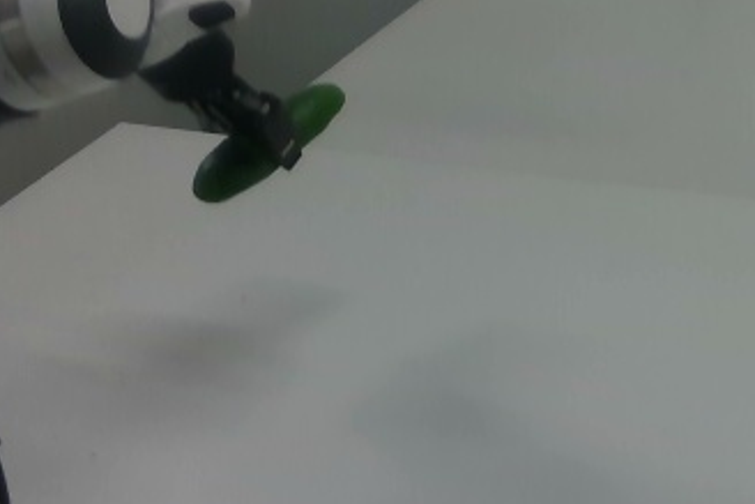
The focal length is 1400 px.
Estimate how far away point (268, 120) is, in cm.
113.9
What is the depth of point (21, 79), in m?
0.95
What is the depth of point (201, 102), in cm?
117.4
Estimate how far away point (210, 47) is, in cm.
110.6
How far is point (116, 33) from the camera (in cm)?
94.7
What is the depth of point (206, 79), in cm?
111.3
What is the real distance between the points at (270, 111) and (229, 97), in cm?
3.5
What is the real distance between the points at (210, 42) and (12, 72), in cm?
19.2
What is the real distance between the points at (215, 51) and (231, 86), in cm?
3.4
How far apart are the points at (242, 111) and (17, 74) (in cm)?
23.8
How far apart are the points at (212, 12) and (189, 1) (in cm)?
1.9
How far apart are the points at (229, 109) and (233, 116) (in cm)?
1.3
